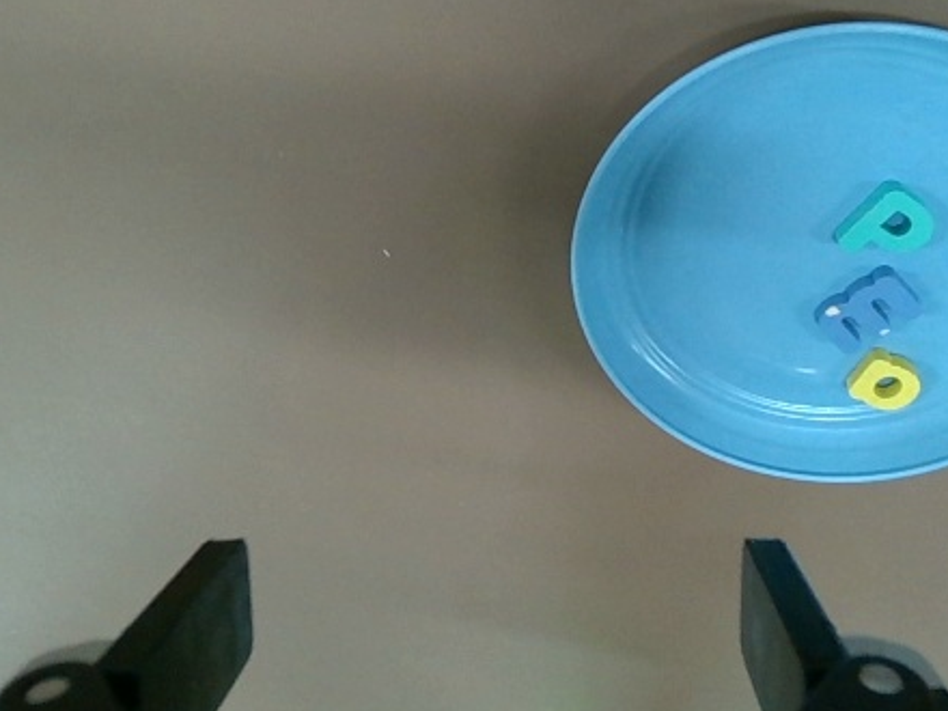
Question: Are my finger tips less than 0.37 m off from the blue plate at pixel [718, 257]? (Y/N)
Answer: Y

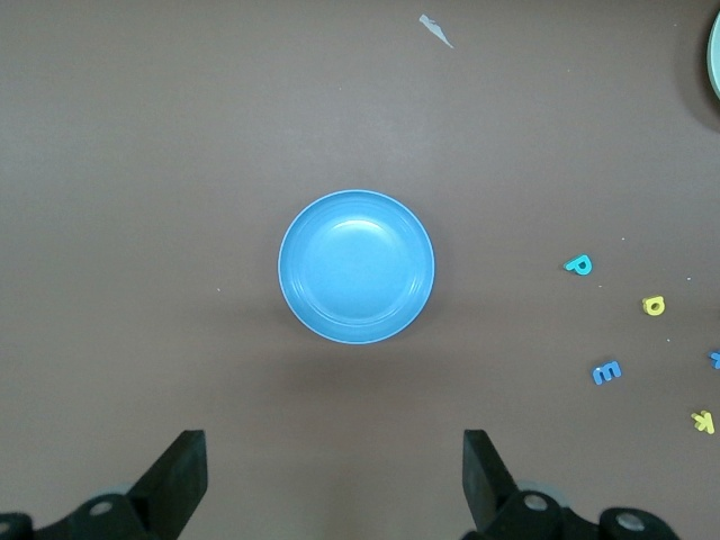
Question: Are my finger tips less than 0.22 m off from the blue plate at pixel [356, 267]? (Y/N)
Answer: N

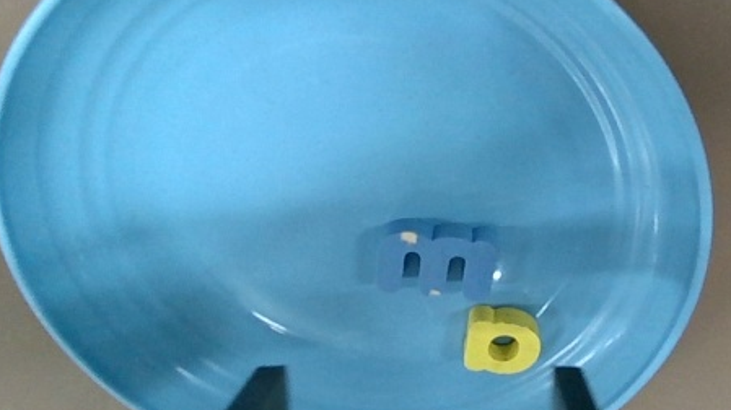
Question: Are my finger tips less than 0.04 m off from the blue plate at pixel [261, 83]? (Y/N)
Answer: N

